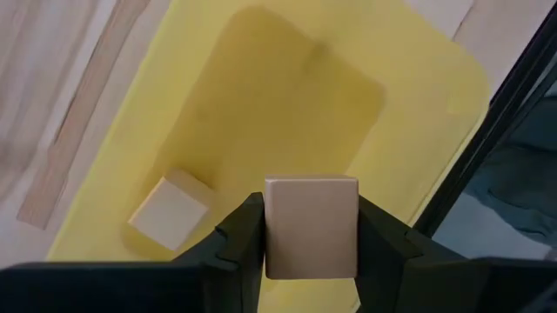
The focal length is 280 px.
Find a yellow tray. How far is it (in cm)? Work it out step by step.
Position in the image: (260, 113)
Opposite edges: (110, 130), (475, 130)
Size in pixels = 475 - 110 = 365 px
Actual size ≈ 23.6 cm
Depth = focal length × actual size / size in pixels = 280 × 23.6 / 365 = 18.1 cm
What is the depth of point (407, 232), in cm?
7.4
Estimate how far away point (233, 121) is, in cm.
16.7
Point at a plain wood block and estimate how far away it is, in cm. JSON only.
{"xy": [311, 221], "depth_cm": 8.5}
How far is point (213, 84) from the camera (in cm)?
16.0
